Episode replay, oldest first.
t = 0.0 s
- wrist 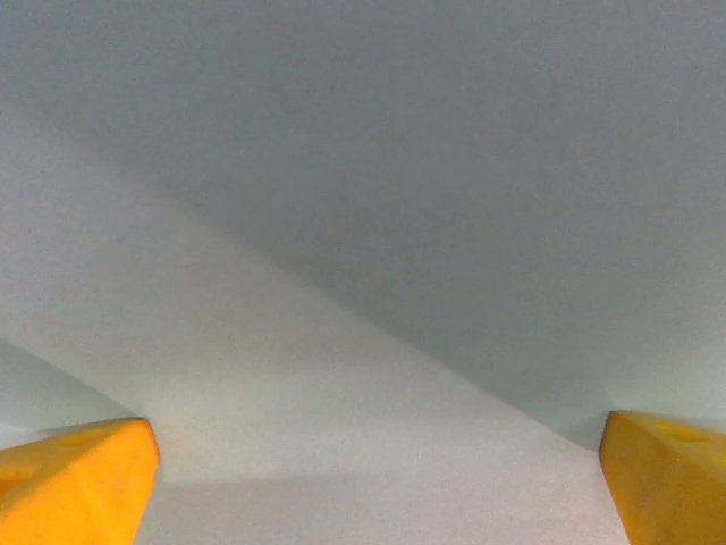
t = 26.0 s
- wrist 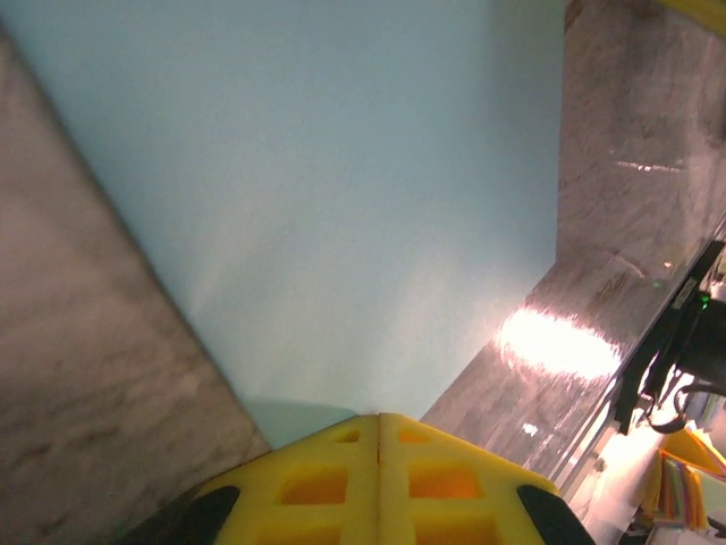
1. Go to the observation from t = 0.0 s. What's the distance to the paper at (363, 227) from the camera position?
7.4 cm.
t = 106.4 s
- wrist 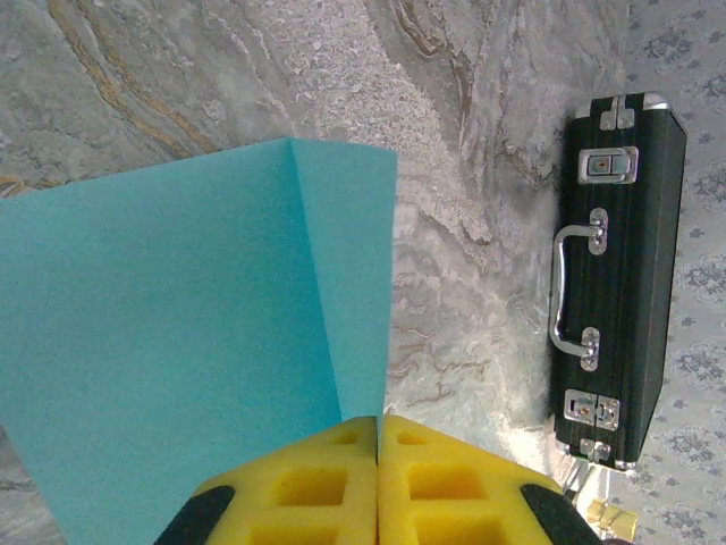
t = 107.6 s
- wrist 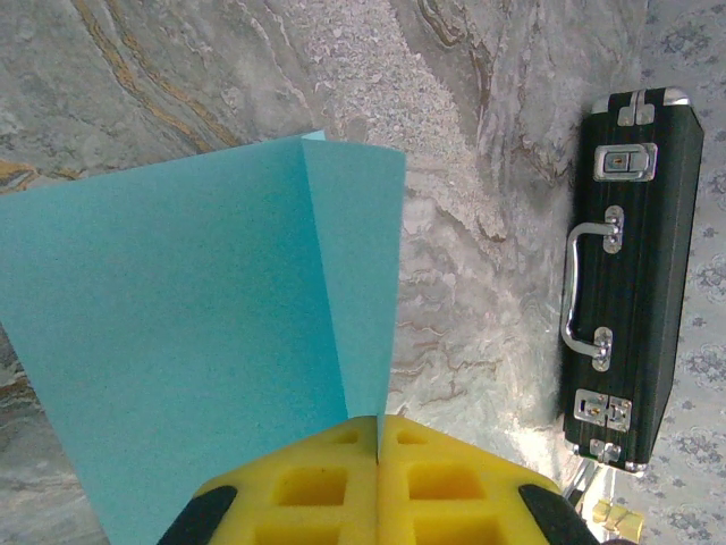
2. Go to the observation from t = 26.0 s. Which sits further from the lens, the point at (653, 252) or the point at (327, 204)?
The point at (653, 252).
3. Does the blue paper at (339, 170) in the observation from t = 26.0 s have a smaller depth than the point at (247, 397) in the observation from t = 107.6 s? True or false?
True.
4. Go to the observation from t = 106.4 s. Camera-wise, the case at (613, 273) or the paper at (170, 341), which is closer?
The paper.
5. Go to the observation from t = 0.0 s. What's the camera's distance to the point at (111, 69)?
6.4 cm.
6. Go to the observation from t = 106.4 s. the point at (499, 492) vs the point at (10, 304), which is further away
The point at (10, 304).
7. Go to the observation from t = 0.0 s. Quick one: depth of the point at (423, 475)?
9.8 cm.
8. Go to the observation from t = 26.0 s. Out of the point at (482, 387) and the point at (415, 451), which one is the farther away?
The point at (482, 387).
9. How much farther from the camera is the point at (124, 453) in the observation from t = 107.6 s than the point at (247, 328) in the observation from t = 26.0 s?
4.3 cm.
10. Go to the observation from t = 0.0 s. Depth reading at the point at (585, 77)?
6.4 cm.
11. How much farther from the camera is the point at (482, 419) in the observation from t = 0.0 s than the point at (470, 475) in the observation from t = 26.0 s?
2.2 cm.
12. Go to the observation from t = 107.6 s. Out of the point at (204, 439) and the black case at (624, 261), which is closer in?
The point at (204, 439).
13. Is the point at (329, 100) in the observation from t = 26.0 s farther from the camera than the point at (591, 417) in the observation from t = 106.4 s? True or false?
False.
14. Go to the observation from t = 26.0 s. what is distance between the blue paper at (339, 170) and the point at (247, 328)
2.6 cm.
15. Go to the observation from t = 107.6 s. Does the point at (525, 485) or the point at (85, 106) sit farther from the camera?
The point at (85, 106).
